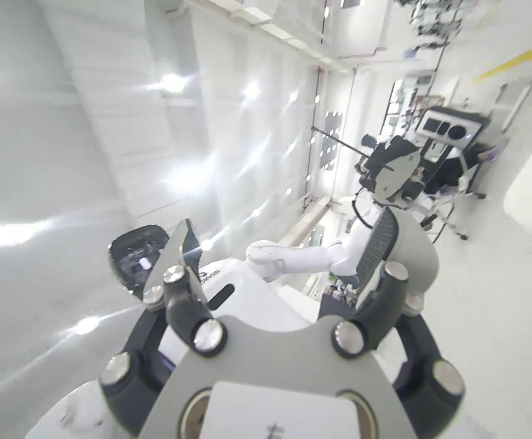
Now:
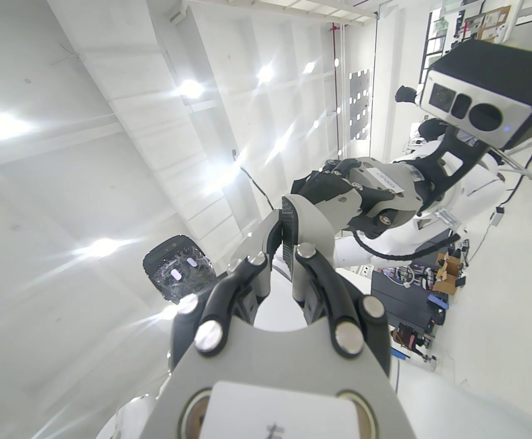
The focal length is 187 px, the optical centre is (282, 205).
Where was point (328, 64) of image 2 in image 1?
[309, 99]
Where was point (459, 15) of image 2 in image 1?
[414, 91]
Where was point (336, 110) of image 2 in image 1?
[310, 140]
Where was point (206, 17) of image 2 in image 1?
[204, 22]
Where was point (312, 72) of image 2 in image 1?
[295, 101]
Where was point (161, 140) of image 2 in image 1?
[126, 125]
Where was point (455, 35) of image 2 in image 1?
[410, 105]
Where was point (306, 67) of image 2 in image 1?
[290, 96]
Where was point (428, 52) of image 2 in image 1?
[389, 112]
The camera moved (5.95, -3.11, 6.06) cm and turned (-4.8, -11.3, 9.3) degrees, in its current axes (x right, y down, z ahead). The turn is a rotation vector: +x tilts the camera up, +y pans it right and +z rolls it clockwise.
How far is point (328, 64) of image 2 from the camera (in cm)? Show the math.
In image 1: (309, 99)
Lens distortion: small
Corrected for the turn = (309, 99) rotated by (4.8, 11.3, -9.3) degrees = (330, 66)
Disparity in x = 330 - 328 = 2 px, too small to triangulate
Estimated depth ~ 630.3 cm
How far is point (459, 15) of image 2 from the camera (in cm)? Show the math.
In image 1: (414, 91)
Lens distortion: small
Corrected for the turn = (414, 91) rotated by (4.8, 11.3, -9.3) degrees = (463, 15)
Disparity in x = 463 - 459 = 4 px, too small to triangulate
Estimated depth ~ 428.1 cm
